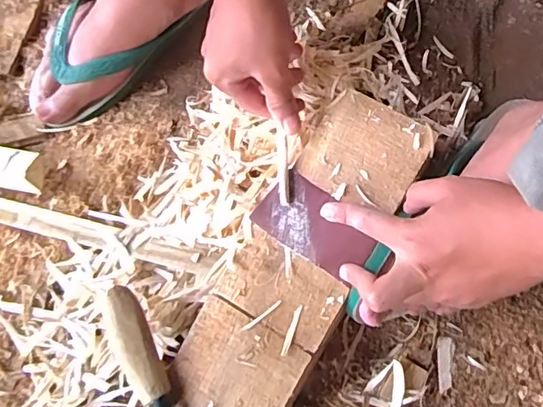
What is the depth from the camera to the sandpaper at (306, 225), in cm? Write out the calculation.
Edges: (265, 195), (365, 262)
Actual size across the line of sight ≈ 9.8 cm
Size in pixels = √((365 − 265)² + (262 − 195)²) = 120 px
Focal length ≈ 520 px
Depth = focal length × actual size / size in pixels = 520 × 9.8 / 120 = 42.5 cm
